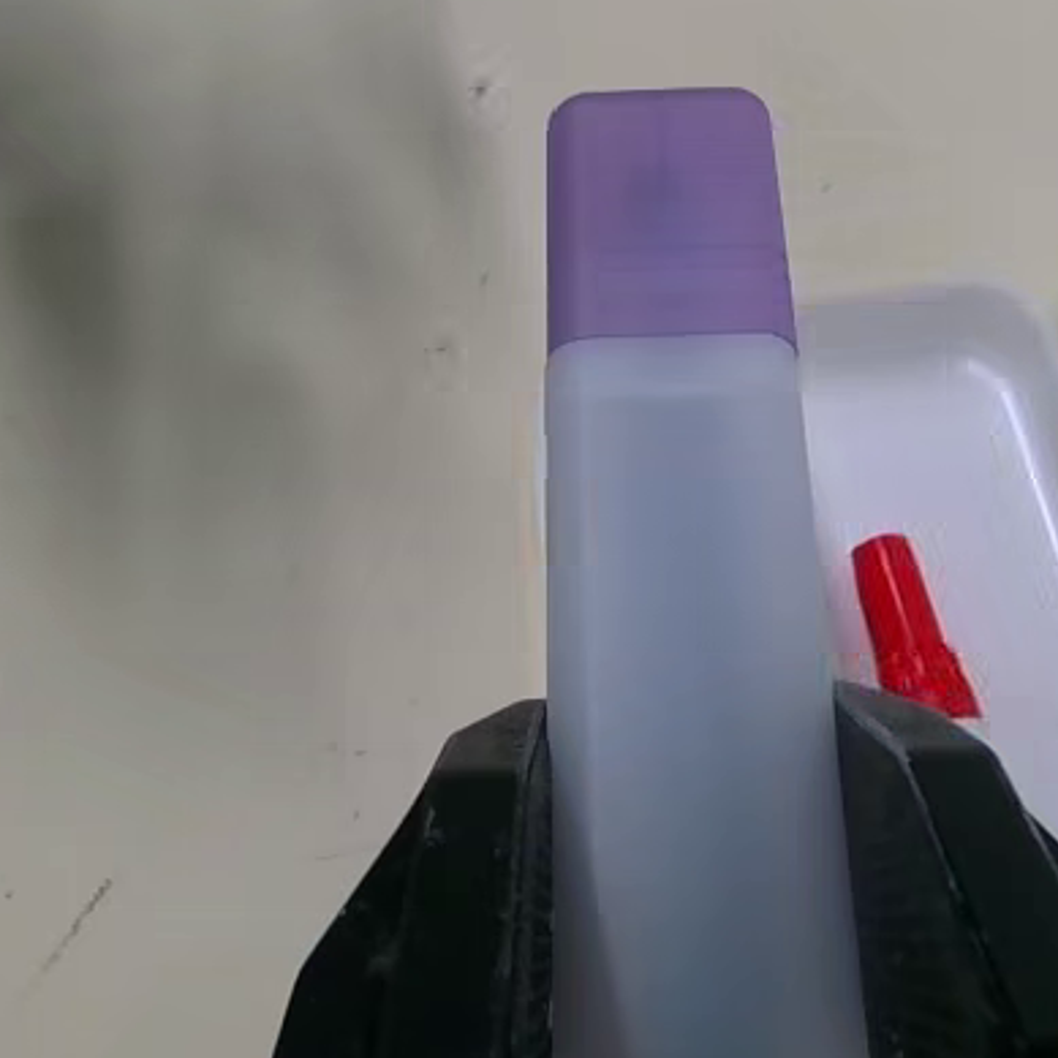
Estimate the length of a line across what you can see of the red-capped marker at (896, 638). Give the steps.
Actual span ~ 1.2 cm
Edge pixels: (871, 649), (938, 621)
Apparent span = sqrt((938 - 871)**2 + (649 - 621)**2) = 73 px
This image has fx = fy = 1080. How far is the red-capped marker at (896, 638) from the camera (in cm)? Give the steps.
Distance from the camera = focal length * actual span / apparent span = 1080 * 1.2 / 73 = 17.8 cm
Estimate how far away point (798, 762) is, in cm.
8.6
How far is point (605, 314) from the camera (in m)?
0.101
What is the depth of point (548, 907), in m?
0.081
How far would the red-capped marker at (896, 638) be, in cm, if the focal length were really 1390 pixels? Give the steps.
Distance from the camera = focal length * actual span / apparent span = 1390 * 1.2 / 73 = 22.8 cm
